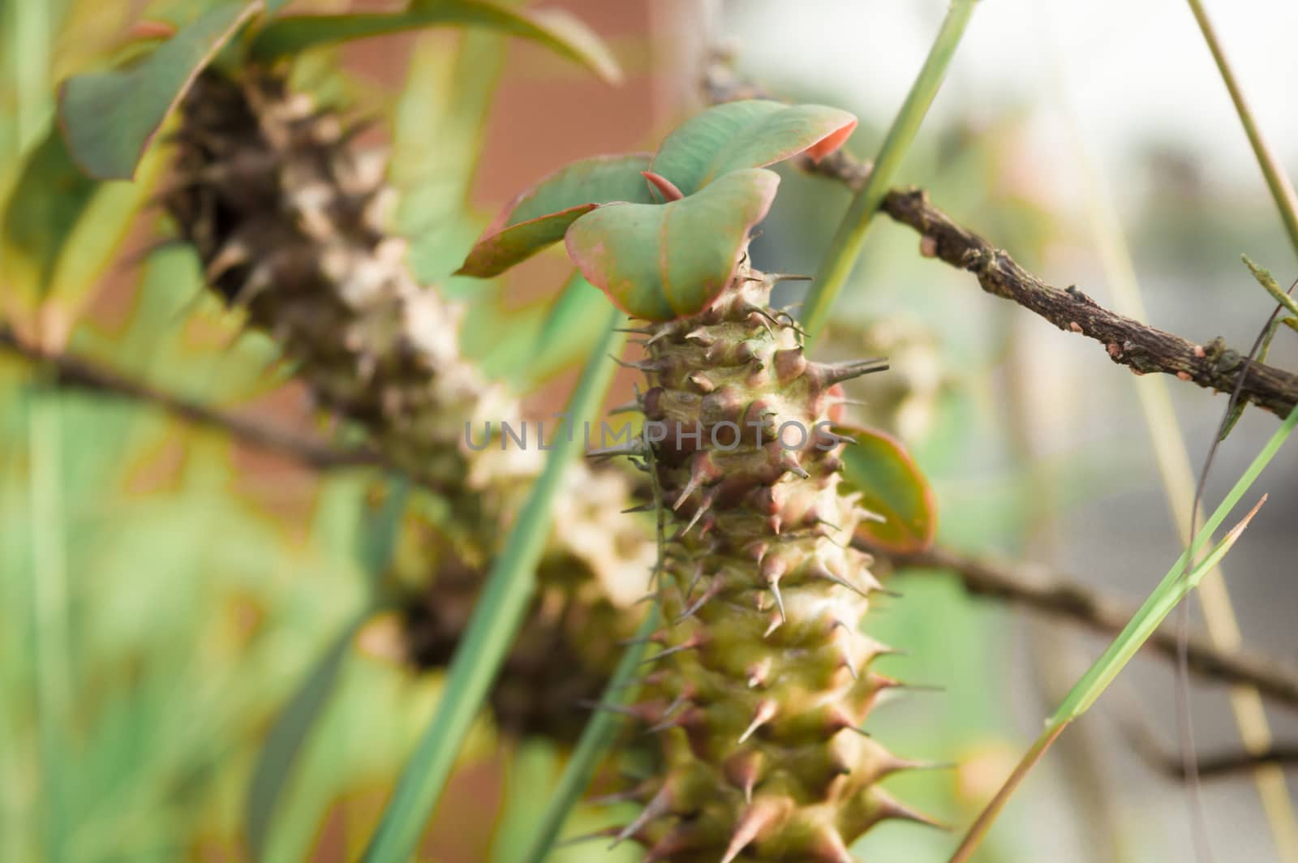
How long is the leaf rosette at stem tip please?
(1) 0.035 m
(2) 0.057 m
(2)

